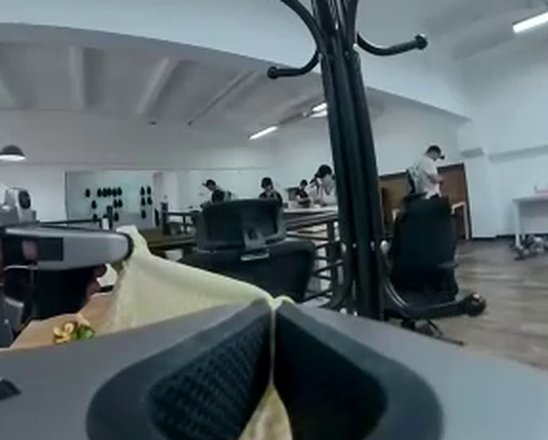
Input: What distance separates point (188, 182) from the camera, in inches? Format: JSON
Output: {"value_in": 237.0}
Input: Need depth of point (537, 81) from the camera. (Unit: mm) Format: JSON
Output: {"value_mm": 3112}
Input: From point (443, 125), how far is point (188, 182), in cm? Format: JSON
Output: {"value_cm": 521.5}
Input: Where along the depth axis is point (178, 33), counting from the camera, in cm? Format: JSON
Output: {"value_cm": 143.9}
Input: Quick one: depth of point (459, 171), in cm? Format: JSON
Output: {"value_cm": 457.2}
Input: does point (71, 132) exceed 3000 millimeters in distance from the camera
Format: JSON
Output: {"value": true}
